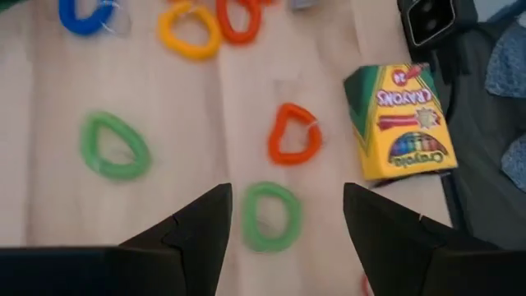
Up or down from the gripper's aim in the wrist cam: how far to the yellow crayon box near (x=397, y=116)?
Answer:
up by 0.7 centimeters
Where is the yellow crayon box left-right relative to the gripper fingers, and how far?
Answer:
right by 10.0 centimeters
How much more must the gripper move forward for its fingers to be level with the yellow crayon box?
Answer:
approximately 12.2 centimeters
